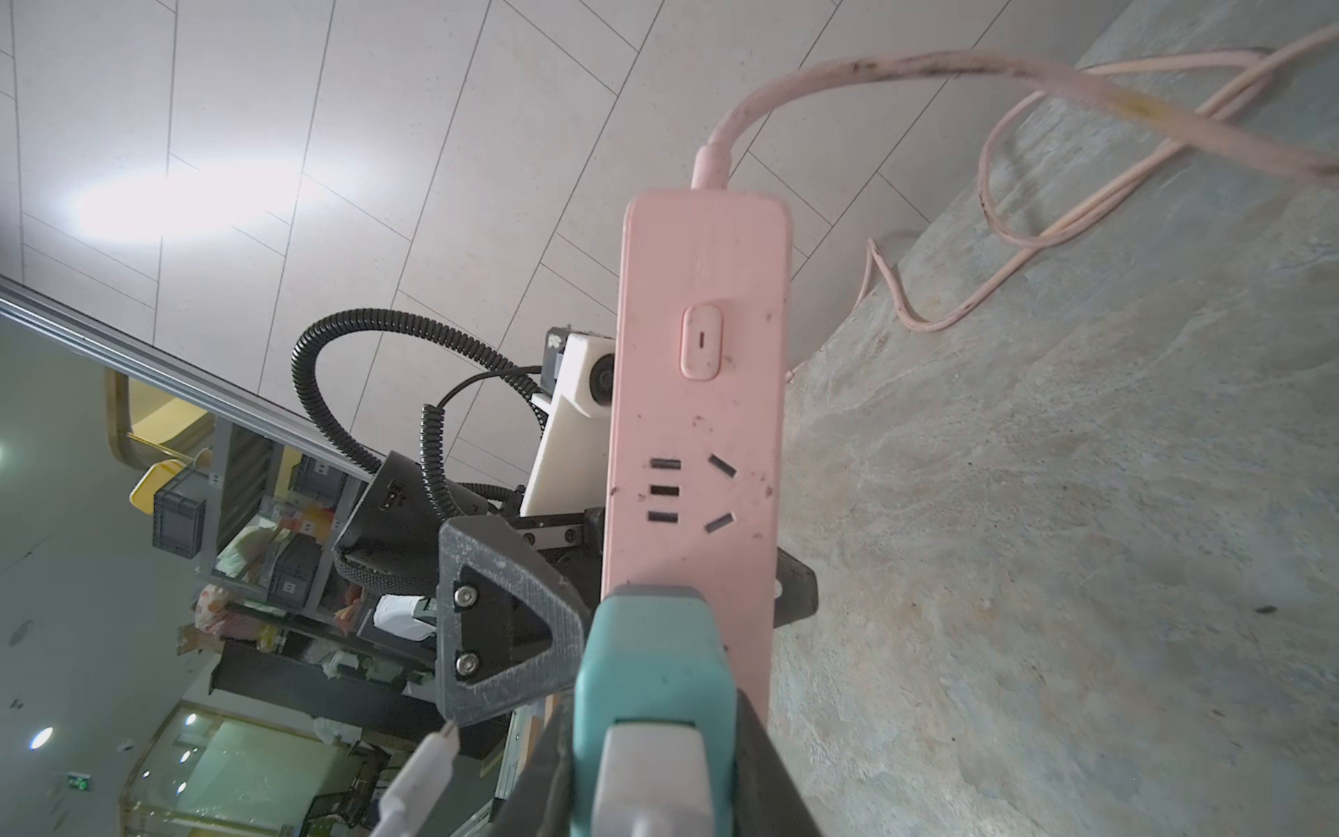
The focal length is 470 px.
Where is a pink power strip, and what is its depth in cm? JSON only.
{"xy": [699, 388], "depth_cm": 10.6}
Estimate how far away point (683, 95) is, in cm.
45.9
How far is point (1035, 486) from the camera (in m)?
0.263
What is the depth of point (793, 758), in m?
0.327
